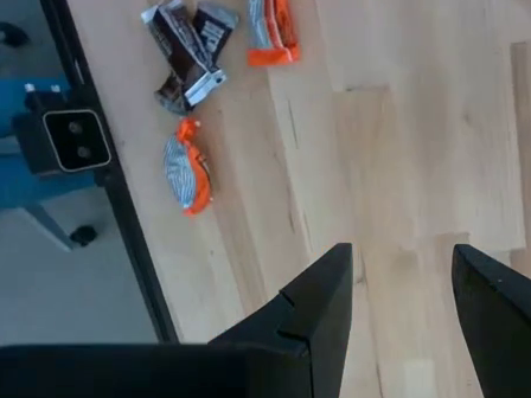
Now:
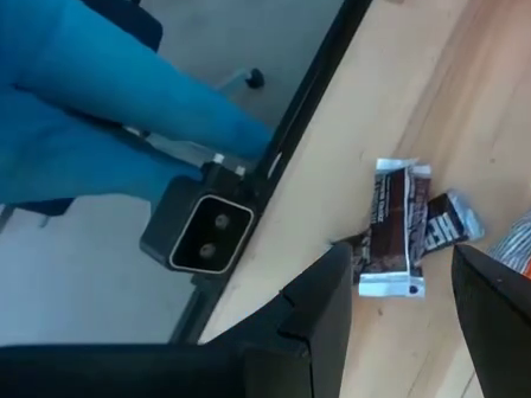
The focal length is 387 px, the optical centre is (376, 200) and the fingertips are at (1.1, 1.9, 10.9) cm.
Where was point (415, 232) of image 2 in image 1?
[196, 46]
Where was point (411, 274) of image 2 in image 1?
[211, 72]
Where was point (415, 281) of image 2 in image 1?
[217, 75]
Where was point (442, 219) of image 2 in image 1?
[207, 27]
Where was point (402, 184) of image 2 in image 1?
[164, 21]
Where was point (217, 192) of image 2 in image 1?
[51, 108]
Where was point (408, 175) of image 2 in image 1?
[166, 13]
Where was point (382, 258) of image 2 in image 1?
[188, 74]
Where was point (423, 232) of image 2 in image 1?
[201, 42]
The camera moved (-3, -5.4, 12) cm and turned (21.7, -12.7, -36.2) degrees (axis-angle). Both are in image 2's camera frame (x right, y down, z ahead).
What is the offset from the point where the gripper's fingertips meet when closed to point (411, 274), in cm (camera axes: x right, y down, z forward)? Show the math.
In image 1: (211, 72)
Lens distortion: small
Without the rotation = (211, 72) rotated by (-21.7, 12.7, 36.2) degrees = (360, 179)
Disparity in y = 179 - 274 = -95 px
Pixels from centre = 179 - 200 = -21 px
Depth = (focal length * move down - pixels from centre * move ahead) / disparity = (387 * (-5.4) - (-21) * 12) / (-95) = (-2089.8 - (-252)) / (-95) = -1837.8 / (-95) = 19.3 cm
Right of the camera = (x - centre x) * depth / focal length = (411 - 376) * 19.3 / 387 = 1.7 cm
Down from the camera = (y - centre y) * depth / focal length = (274 - 200) * 19.3 / 387 = 3.7 cm
Offset = (right, down, depth) - fingertips = (1.7, 3.7, 19.3) - (1.1, 1.9, 10.9) = (0.6, 1.8, 8.4) cm
Between the fingers? no
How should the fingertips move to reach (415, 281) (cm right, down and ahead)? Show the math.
In image 1: (217, 75)
Lens distortion: small
Without the rotation = (217, 75) rotated by (-21.7, 12.7, 36.2) degrees = (363, 183)
Disparity in y = 183 - 281 = -98 px
Pixels from centre = 183 - 200 = -17 px
Depth = (focal length * move down - pixels from centre * move ahead) / disparity = (387 * (-5.4) - (-17) * 12) / (-98) = (-2089.8 - (-204)) / (-98) = -1885.8 / (-98) = 19.2 cm
Right of the camera = (x - centre x) * depth / focal length = (415 - 376) * 19.2 / 387 = 1.9 cm
Down from the camera = (y - centre y) * depth / focal length = (281 - 200) * 19.2 / 387 = 4.0 cm
Offset = (right, down, depth) - fingertips = (1.9, 4.0, 19.2) - (1.1, 1.9, 10.9) = (0.8, 2.1, 8.3) cm
Between the fingers? no
